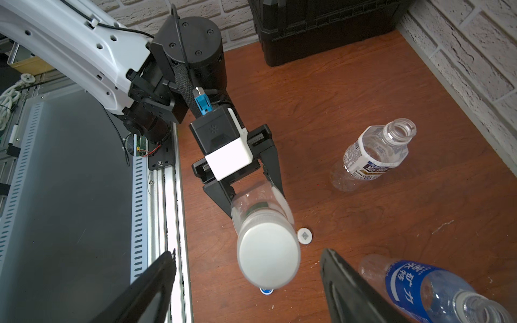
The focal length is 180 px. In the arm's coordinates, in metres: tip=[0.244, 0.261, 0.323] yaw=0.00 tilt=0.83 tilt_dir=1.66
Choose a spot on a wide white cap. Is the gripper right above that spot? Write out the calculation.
Wide white cap: pixel (268, 258)
Spot straight below the gripper: (252, 259)
Error right in the image ≈ 0.009 m
Error up in the image ≈ 0.001 m
Image right, in the arm's axes = (cos(yaw), sin(yaw)) = (cos(0.00), sin(0.00)) = (1.000, 0.000)
Image up, in the arm's axes = (-sin(yaw), cos(yaw)) = (0.000, 1.000)
Move = error right × image right + error up × image up = 0.009 × (1.000, 0.000) + 0.001 × (0.000, 1.000) = (0.009, 0.001) m
Goal = tip + move = (0.244, 0.261) + (0.009, 0.001) = (0.253, 0.262) m
Length of the move = √(0.009² + 0.001²) = 0.009 m
Lined up (within 0.02 m)? 0.009 < 0.02, so yes
